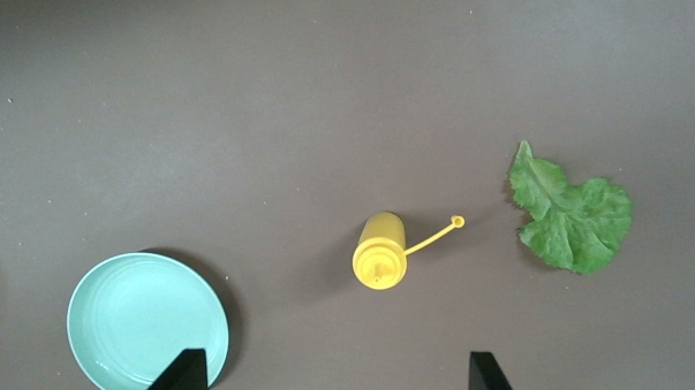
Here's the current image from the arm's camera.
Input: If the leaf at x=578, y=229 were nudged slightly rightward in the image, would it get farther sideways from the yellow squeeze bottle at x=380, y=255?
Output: Yes
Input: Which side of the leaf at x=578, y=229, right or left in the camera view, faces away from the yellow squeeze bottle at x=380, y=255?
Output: Right
